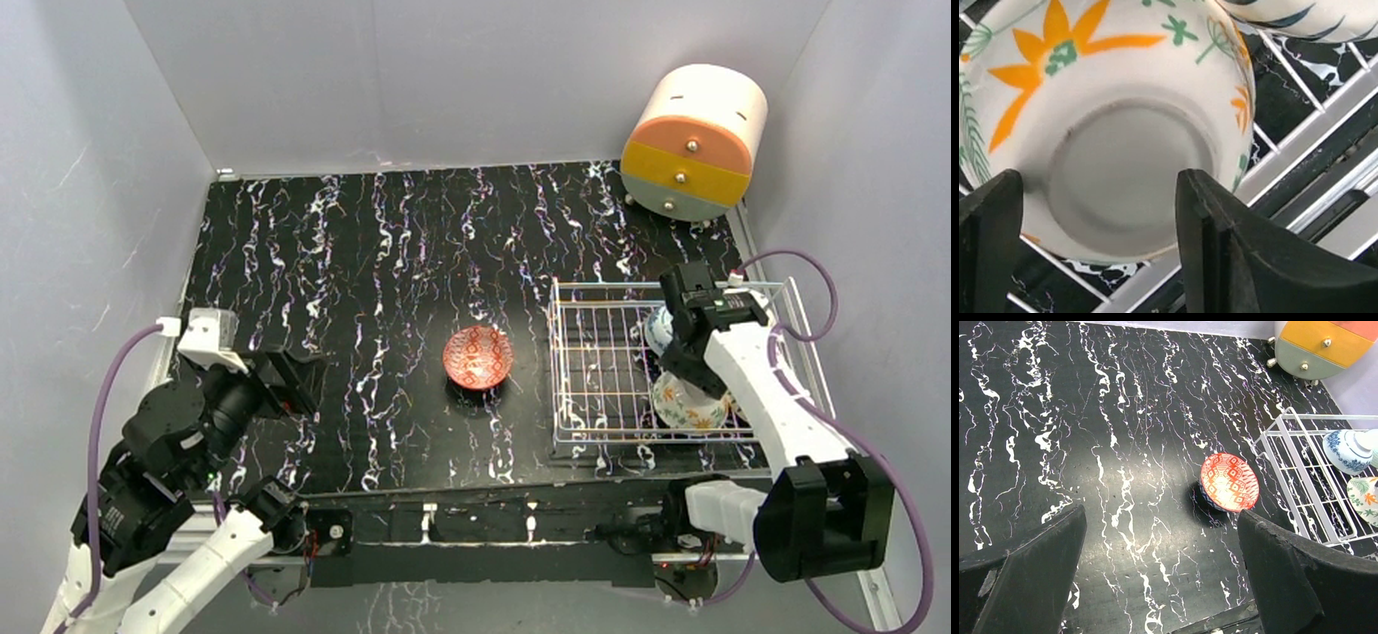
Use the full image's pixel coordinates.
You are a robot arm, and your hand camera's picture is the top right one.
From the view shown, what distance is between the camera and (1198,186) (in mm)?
125

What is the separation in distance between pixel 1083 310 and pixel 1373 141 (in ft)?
0.652

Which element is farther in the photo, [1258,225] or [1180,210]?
[1180,210]

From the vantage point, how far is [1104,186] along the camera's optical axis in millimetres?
147

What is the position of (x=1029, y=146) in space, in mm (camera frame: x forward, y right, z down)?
(142, -40, -3)

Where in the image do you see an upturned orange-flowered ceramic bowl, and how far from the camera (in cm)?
(1101, 67), 13.8 cm

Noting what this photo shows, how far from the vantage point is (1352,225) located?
0.309 meters

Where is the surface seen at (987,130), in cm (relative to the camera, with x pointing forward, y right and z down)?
(14.7, -5.5, -0.8)

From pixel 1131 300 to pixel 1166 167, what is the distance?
0.104 meters

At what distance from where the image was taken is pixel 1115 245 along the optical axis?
6.13 inches

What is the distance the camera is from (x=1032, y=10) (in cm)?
14.2

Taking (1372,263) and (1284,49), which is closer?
(1284,49)

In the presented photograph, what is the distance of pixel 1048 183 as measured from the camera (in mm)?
143

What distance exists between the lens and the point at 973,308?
9.0 cm

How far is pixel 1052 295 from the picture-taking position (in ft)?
0.930

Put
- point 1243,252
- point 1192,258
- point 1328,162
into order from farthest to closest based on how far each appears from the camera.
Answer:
point 1328,162, point 1192,258, point 1243,252

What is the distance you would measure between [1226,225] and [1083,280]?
0.664 ft

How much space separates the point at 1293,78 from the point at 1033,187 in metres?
0.164
